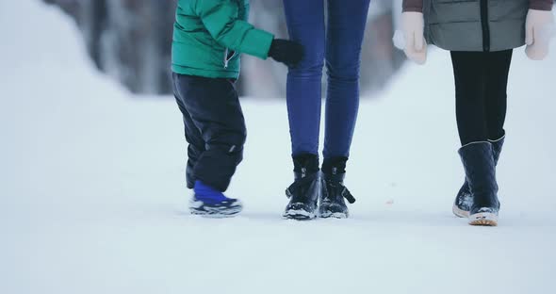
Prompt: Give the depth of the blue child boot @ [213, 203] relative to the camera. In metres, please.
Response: 3.59 m

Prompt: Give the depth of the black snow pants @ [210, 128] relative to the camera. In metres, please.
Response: 3.64 m

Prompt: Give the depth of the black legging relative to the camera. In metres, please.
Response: 3.58 m

